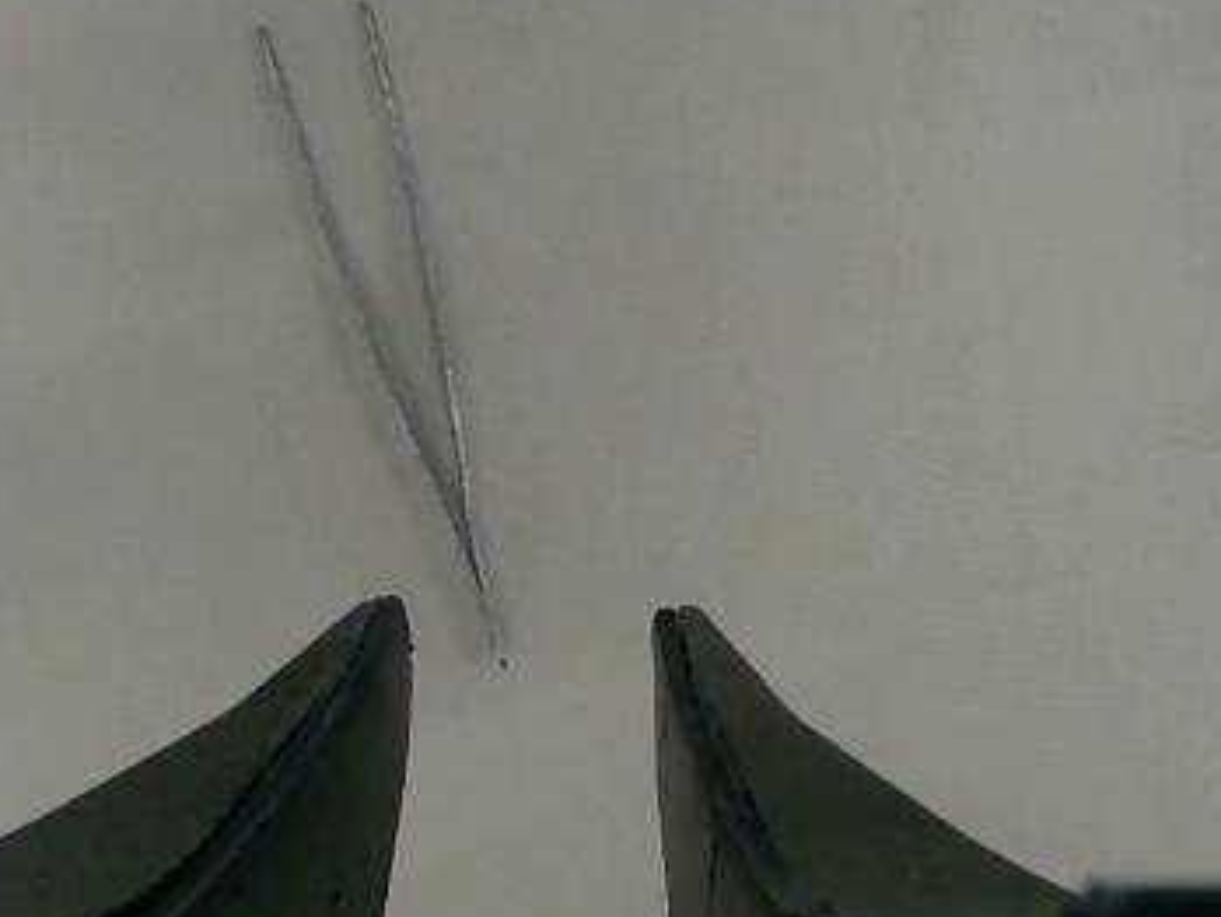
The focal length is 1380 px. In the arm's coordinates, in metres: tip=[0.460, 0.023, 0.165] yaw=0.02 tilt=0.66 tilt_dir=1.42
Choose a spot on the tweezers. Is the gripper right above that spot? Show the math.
Tweezers: at (449, 460)
Spot straight below the gripper: (474, 393)
Error right in the picture ~ -0.005 m
Error up in the picture ~ -0.015 m
Picture right, in the arm's axes = (cos(yaw), sin(yaw)) = (cos(0.02), sin(0.02)) = (1.000, 0.020)
Picture up, in the arm's axes = (-sin(yaw), cos(yaw)) = (-0.020, 1.000)
Move = error right * picture right + error up * picture up = -0.005 * (1.000, 0.020) + (-0.015) * (-0.020, 1.000) = (-0.005, -0.015) m
New position = tip + move = (0.460, 0.023) + (-0.005, -0.015) = (0.455, 0.008) m
Length of the move = sqrt((-0.005)**2 + (-0.015)**2) = 0.016 m
Lined up (within 0.02 m)? 0.016 < 0.02, so yes
